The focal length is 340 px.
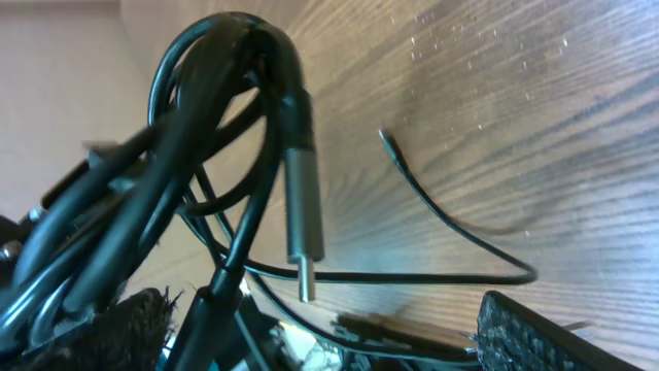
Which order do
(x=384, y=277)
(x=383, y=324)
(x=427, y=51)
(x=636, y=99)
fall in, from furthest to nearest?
1. (x=383, y=324)
2. (x=384, y=277)
3. (x=427, y=51)
4. (x=636, y=99)

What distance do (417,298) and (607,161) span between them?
0.23m

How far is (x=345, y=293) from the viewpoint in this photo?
18.74 inches

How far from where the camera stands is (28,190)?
2.150 feet

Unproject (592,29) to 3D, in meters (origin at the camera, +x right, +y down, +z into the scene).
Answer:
(0.136, -0.079, 0.169)

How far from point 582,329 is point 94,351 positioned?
11.43 inches

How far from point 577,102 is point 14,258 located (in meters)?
0.28

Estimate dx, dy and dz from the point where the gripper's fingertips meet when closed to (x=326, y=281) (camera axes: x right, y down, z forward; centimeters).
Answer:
(0.1, 11.2, 40.8)

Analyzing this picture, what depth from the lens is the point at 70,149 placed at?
0.70 meters

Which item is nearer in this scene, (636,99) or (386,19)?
(636,99)

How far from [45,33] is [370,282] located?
0.84 meters

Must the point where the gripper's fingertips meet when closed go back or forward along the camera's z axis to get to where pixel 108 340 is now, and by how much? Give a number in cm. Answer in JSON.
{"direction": "back", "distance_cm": 2.7}

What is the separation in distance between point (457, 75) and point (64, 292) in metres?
0.24

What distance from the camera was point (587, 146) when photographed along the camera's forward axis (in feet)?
0.62

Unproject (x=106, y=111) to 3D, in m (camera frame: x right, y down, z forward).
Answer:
(-0.499, -0.163, 0.751)

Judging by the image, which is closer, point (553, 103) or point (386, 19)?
point (553, 103)

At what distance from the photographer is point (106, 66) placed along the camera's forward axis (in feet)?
2.51

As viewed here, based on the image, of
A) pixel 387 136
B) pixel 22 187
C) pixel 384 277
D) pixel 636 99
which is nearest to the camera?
pixel 636 99

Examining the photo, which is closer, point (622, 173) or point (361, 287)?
point (622, 173)

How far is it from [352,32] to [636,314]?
282 mm

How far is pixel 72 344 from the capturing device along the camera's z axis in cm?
6.1

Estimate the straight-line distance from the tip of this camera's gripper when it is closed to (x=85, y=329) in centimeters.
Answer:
5.6

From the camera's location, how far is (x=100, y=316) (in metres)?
0.07

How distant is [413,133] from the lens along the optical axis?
27.9 cm

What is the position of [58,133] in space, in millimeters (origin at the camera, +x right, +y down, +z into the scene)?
(-564, -106, 696)

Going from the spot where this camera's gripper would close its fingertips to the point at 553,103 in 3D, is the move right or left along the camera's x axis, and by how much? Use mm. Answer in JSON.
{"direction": "right", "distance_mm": 134}

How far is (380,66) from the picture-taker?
278mm
